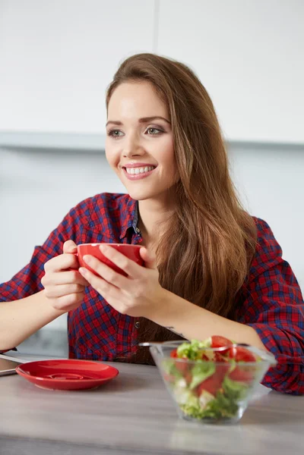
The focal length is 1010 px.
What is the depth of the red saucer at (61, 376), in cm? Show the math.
Edges: (16, 372), (118, 372)
Real span ≈ 15.1 cm
Span in pixels = 118 − 16 = 102 px
Distance = focal length × real span ÷ span in pixels = 1010 × 15.1 ÷ 102 = 149.5 cm
